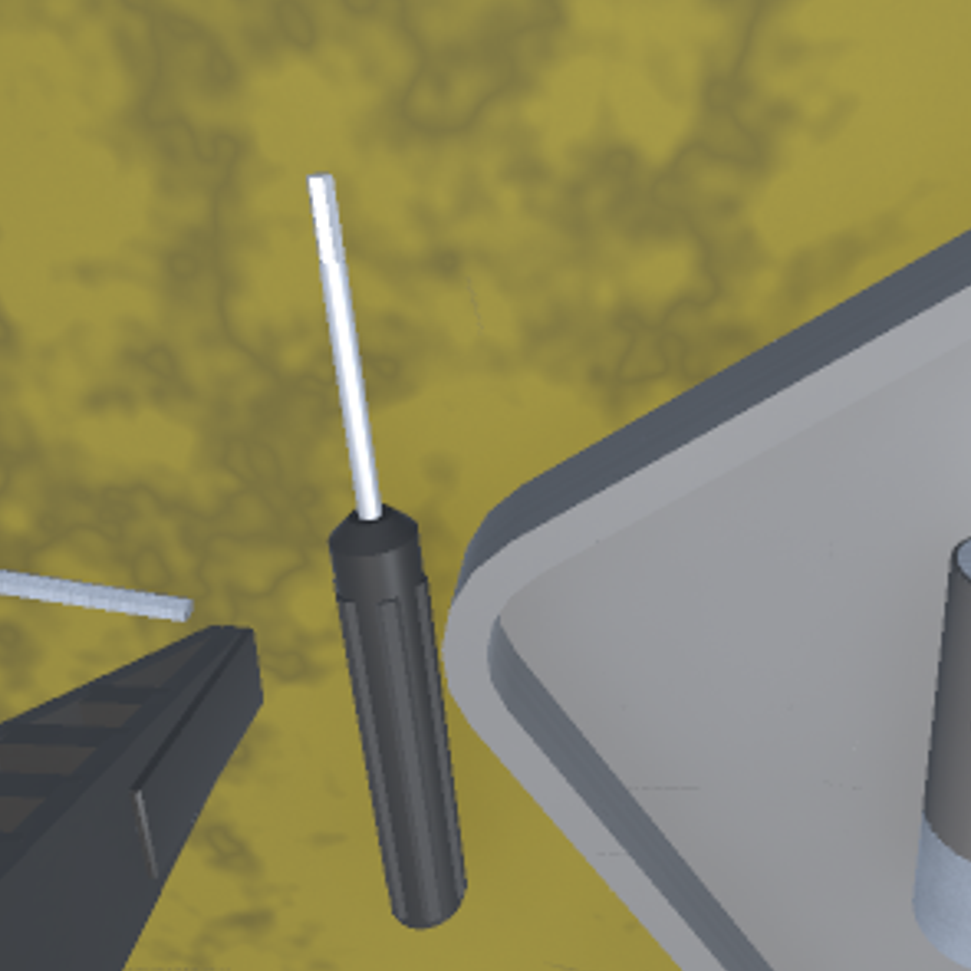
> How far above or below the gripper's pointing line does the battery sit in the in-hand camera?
35 mm down
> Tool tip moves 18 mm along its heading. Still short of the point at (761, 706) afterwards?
Yes
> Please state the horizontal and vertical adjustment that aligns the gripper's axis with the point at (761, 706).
22 mm to the right and 31 mm down
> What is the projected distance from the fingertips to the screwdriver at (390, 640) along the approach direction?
21 mm
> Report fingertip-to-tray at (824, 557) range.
44 mm
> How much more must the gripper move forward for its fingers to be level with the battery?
19 mm
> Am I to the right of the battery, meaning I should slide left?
No
